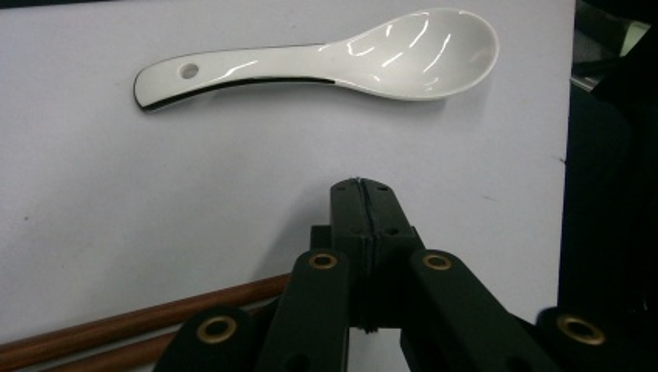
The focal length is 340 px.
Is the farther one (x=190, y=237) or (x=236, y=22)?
(x=236, y=22)

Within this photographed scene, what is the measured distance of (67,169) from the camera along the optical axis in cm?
10.3

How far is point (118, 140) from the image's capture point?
0.11 meters

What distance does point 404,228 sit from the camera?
76 millimetres

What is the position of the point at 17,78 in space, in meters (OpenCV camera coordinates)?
(-0.104, -0.036, 0.111)

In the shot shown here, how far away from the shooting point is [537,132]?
147 millimetres

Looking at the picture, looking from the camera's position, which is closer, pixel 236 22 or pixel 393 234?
pixel 393 234

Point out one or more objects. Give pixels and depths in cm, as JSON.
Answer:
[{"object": "slim brown wooden chopsticks", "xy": [141, 321], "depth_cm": 8.9}, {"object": "glossy white ceramic spoon", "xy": [326, 58], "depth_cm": 12.4}]

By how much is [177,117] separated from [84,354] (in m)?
0.07

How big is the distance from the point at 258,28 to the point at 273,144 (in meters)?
0.06

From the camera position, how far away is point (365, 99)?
135 millimetres

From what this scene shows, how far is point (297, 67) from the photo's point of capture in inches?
4.67

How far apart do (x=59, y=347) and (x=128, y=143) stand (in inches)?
2.39

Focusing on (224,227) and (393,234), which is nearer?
(393,234)

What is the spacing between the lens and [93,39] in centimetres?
12.3

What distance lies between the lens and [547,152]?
0.14m

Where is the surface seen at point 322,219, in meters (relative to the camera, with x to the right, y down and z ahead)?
(-0.002, 0.011, 0.113)
